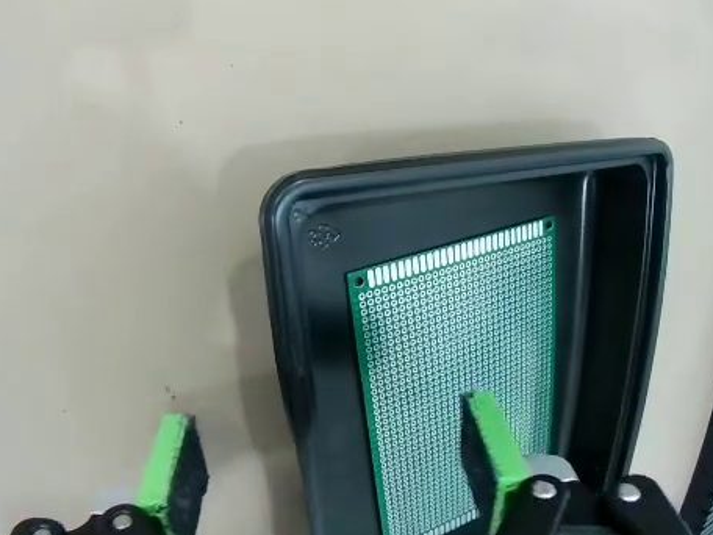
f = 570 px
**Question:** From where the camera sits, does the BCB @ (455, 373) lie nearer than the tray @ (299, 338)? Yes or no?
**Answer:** No.

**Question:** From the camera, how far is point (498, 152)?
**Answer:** 13.0 centimeters.

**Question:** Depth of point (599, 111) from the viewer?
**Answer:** 18.2 centimeters.

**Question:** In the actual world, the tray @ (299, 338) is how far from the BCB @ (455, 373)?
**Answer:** 7.6 centimeters.

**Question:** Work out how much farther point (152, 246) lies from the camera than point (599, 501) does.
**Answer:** 3.2 centimeters.

